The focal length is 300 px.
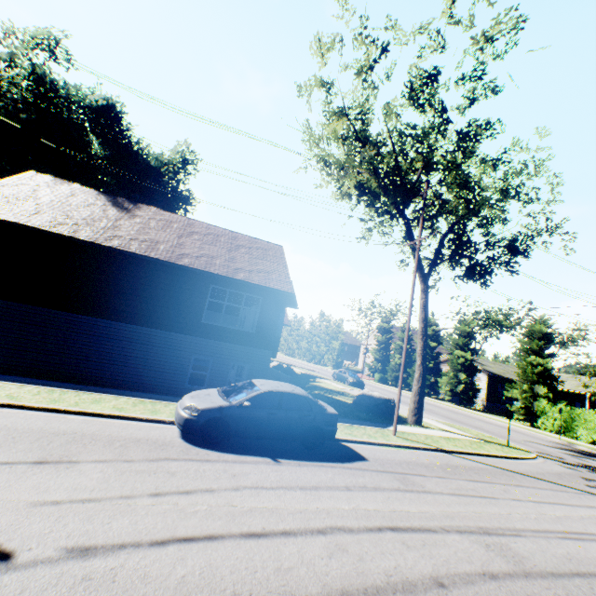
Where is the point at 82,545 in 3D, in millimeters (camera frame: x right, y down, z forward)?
(-2676, 3069, 3699)

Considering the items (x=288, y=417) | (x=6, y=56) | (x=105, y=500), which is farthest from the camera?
(x=6, y=56)

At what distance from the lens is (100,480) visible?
5.20 m

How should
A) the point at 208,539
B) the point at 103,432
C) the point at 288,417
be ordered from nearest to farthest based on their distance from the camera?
the point at 208,539 → the point at 103,432 → the point at 288,417

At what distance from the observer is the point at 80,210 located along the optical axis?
16203 mm

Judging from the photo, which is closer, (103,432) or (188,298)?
(103,432)

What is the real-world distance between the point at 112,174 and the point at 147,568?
39732mm

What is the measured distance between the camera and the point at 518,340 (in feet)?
96.7

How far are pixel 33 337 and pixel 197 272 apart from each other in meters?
7.62

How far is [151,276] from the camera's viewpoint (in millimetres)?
15102

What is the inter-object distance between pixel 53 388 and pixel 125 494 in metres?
7.10

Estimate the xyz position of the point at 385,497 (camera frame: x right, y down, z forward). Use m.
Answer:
(1.96, 4.50, 6.72)

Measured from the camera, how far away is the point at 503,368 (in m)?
41.5

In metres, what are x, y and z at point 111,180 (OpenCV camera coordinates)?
(-21.87, -13.80, 34.91)

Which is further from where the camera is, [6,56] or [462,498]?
[6,56]

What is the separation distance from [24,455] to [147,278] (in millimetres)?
10591

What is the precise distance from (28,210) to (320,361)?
2556 inches

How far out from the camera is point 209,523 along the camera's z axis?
4.59m

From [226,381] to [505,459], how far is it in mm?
13284

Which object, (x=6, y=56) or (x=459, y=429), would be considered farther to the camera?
(x=6, y=56)

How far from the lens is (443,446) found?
1248 centimetres

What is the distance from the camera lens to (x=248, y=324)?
25375 mm

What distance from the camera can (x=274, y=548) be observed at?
4.33 metres
